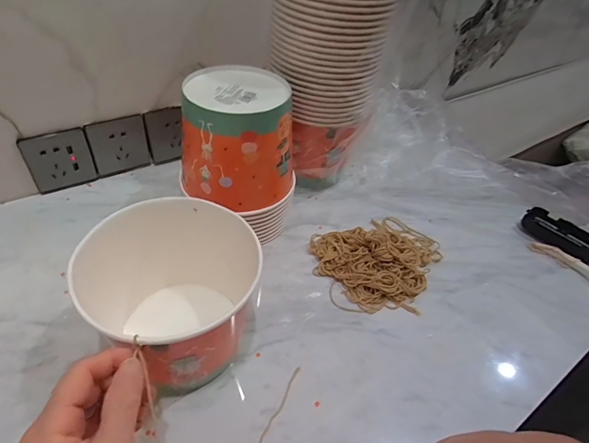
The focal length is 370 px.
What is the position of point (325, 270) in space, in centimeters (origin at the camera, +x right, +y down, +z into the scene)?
(4.1, 6.6, 50.4)

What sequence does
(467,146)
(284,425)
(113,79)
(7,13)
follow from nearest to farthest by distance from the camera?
(284,425) → (7,13) → (113,79) → (467,146)

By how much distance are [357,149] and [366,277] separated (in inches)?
11.29

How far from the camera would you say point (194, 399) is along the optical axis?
376mm

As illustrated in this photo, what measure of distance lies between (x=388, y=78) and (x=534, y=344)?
1.331 feet

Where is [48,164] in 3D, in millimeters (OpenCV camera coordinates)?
(-360, -83, 529)

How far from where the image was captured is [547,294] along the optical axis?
20.40 inches

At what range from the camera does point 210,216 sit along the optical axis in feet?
1.308

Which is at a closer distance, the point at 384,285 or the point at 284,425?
the point at 284,425

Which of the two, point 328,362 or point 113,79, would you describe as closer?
point 328,362

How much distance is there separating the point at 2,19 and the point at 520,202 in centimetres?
77.9

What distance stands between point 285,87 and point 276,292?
260 millimetres

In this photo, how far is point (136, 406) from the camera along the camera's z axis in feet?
0.787

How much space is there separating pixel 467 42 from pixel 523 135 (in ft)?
1.494

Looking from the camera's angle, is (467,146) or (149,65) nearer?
(149,65)

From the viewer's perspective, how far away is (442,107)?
737 mm

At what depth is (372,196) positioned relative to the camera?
62.3cm

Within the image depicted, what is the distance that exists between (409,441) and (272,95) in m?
0.405

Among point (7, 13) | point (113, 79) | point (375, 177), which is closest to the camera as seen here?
point (7, 13)

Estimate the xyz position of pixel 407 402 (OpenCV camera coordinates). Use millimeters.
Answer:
(119, 192, 401)

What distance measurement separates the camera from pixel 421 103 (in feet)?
2.311

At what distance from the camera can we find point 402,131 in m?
0.706

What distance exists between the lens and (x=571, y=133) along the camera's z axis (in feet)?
3.456
